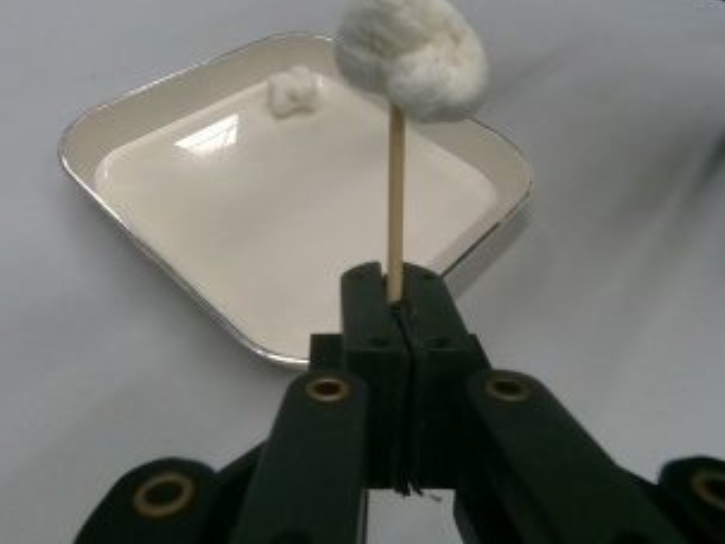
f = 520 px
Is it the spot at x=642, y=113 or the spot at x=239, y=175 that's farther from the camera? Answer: The spot at x=642, y=113.
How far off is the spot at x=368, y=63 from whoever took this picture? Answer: Around 9.1 cm.
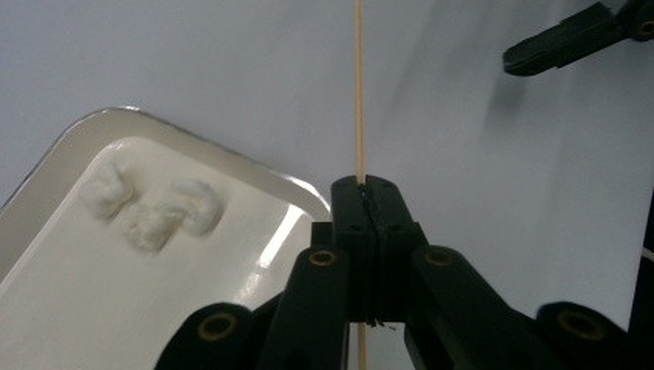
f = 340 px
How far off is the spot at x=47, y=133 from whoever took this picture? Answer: Around 18.6 cm.
